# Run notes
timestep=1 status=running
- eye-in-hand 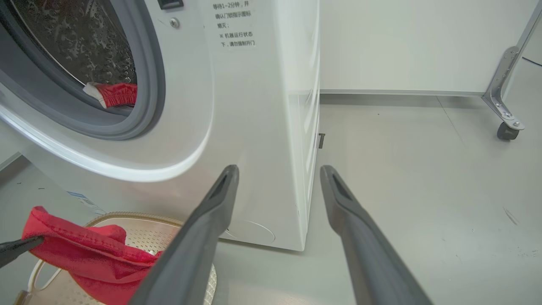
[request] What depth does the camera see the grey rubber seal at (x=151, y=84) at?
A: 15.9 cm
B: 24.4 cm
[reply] B
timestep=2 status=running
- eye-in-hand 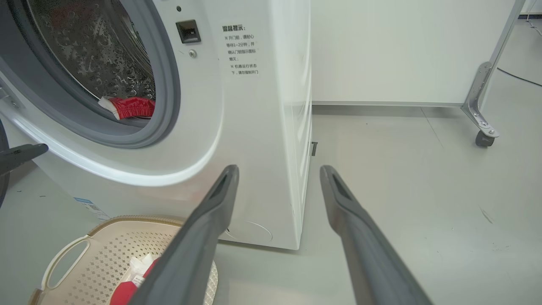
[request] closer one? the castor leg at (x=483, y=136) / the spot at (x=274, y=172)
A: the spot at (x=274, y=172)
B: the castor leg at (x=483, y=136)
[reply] A
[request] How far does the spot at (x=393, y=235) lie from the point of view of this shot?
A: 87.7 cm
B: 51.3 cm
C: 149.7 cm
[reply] B
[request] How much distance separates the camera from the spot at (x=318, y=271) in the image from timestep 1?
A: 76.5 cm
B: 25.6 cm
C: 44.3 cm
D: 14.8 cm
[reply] C
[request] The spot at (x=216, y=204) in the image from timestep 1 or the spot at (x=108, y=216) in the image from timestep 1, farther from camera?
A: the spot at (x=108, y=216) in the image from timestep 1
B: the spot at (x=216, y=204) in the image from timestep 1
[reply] A
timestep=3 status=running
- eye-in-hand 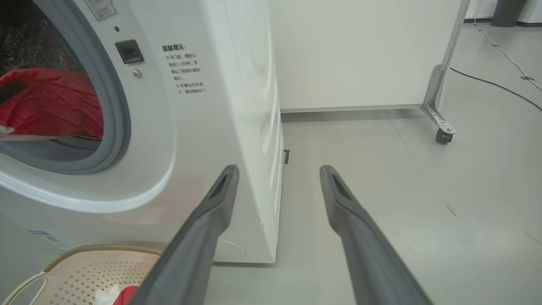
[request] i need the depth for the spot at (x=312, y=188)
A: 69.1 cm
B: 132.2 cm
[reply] A
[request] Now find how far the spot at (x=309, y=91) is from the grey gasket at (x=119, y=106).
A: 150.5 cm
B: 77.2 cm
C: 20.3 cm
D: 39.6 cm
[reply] B
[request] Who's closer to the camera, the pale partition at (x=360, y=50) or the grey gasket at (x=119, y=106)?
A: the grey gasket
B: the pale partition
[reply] A
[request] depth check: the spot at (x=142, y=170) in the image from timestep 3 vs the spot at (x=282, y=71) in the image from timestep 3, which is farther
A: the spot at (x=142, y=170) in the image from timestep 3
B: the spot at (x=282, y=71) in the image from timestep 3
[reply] B
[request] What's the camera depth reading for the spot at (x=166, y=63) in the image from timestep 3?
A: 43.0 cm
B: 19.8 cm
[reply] B
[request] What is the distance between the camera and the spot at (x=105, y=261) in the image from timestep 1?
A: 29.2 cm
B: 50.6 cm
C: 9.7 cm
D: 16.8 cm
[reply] A
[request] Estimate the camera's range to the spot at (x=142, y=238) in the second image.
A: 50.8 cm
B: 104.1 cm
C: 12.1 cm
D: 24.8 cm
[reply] A
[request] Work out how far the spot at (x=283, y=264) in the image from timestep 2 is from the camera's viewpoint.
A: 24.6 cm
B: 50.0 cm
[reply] B
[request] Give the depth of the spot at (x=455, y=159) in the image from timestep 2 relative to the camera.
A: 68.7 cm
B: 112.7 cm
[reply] A
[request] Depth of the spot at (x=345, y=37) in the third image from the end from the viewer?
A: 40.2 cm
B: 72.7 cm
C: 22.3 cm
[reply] B
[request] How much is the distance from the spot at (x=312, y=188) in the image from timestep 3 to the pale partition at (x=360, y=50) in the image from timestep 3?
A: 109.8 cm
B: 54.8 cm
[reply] B
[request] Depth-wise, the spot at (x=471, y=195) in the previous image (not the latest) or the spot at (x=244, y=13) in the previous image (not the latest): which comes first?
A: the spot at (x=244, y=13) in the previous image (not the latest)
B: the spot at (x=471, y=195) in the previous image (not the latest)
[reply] A
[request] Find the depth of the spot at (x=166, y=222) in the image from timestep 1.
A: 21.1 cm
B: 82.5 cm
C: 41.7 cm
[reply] C
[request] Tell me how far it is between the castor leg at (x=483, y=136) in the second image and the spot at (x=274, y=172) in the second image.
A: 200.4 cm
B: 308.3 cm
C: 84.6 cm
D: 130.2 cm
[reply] C
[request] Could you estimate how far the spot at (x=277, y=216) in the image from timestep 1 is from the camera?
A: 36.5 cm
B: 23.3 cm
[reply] A
